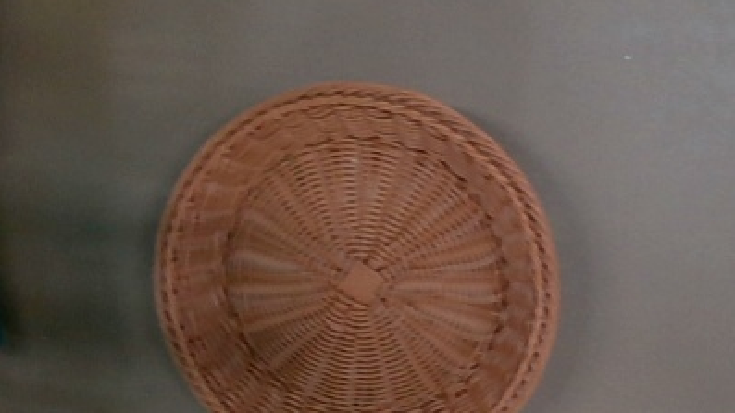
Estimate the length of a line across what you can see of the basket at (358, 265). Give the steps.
Real span ≈ 29.3 cm
Edge pixels: (156, 282), (558, 282)
Span in pixels = 558 − 156 = 402 px
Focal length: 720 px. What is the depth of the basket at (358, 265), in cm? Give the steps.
Distance = focal length × real span ÷ span in pixels = 720 × 29.3 ÷ 402 = 52.5 cm
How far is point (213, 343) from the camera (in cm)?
55.9
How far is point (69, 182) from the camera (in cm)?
56.4
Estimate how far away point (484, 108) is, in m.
0.528
